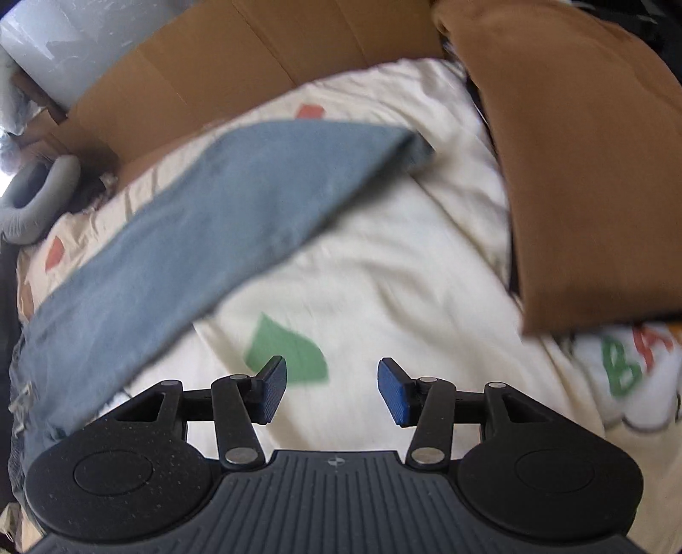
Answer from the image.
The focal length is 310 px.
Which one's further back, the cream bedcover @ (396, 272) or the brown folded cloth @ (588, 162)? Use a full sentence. Looking at the cream bedcover @ (396, 272) and the brown folded cloth @ (588, 162), the one further back is the cream bedcover.
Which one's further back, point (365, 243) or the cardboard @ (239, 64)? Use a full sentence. Looking at point (365, 243) and the cardboard @ (239, 64), the one further back is the cardboard @ (239, 64).
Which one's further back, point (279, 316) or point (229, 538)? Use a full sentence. Looking at point (279, 316) and point (229, 538), the one further back is point (279, 316).
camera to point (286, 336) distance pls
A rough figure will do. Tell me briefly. Looking through the camera, point (286, 336) is about 249 mm away.
